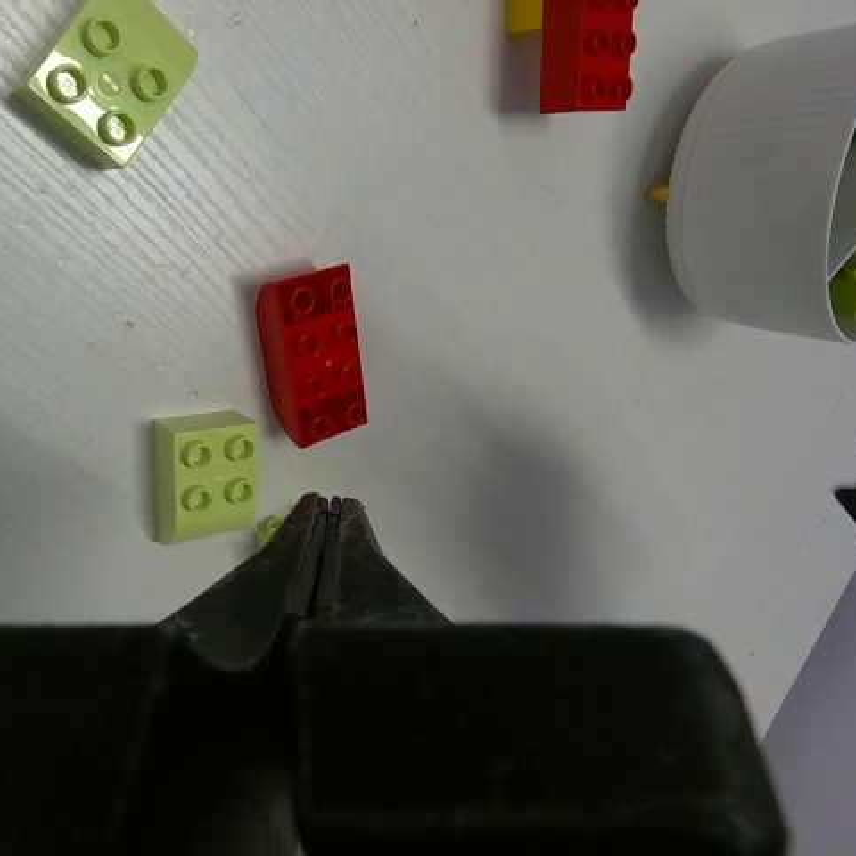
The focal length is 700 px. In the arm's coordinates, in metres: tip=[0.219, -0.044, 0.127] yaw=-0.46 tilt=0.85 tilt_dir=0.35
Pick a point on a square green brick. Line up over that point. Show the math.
Square green brick: pixel (116, 66)
Going straight down, the gripper lands at: (131, 400)
Offset right in the image ≈ -0.002 m
Offset up in the image ≈ 0.099 m
Image right, in the arm's axes = (cos(yaw), sin(yaw)) = (cos(-0.46), sin(-0.46)) = (0.896, -0.444)
Image up, in the arm's axes = (-sin(yaw), cos(yaw)) = (0.444, 0.896)
Move = offset right · image right + offset up · image up = -0.002 · (0.896, -0.444) + 0.099 · (0.444, 0.896) = (0.042, 0.090) m
Goal = tip + move = (0.219, -0.044) + (0.042, 0.090) = (0.261, 0.046) m
Distance to move = √(0.042² + 0.090²) = 0.099 m
Lined up before the move (within 0.02 m)? 0.099 ≥ 0.02, so no
